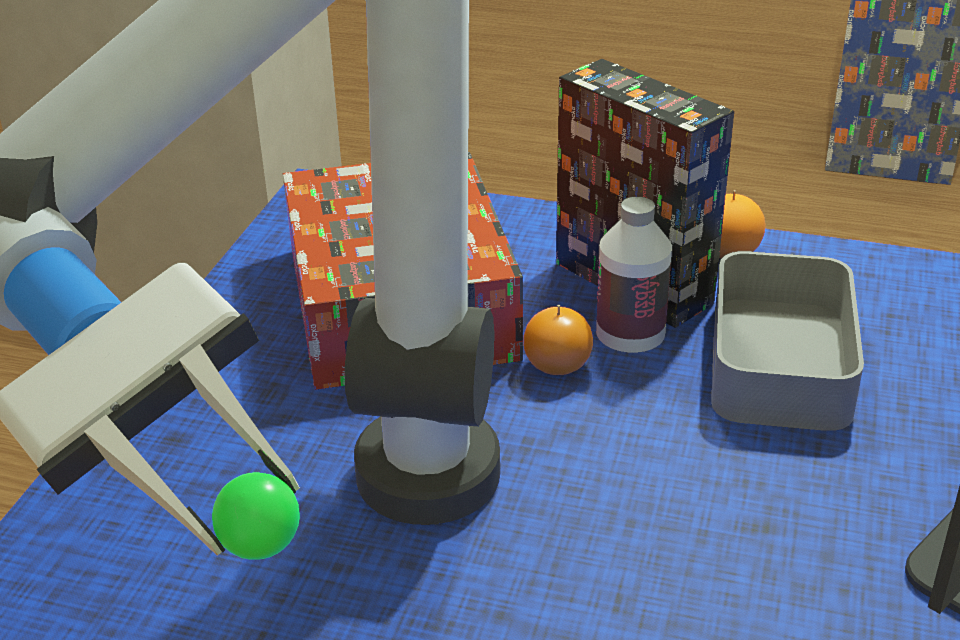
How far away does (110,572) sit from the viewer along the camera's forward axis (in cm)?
99.9

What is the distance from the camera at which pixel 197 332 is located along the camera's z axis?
694mm

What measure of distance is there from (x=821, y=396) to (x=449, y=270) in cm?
36.4

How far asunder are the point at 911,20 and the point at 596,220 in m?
2.166

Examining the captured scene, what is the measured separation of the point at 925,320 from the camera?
125.2cm

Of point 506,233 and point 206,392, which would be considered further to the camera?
point 506,233

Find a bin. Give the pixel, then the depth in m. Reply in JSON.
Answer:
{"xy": [786, 336], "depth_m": 1.229}

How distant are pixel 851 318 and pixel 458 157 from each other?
45.4 cm

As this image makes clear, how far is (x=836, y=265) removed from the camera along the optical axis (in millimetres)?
1237

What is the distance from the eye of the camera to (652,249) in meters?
1.164

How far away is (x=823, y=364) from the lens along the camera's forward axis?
1192 mm

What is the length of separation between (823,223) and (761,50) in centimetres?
105.5

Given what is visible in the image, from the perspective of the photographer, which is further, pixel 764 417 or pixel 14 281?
pixel 764 417

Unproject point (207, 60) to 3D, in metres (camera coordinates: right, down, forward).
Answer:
(-0.167, -0.159, 0.790)

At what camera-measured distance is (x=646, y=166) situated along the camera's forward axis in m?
1.186

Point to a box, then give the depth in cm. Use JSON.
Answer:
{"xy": [647, 159], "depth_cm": 118.1}

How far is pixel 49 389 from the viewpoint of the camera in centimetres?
68.7

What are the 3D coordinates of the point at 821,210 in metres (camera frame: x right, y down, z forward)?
(0.860, -0.276, 3.244)
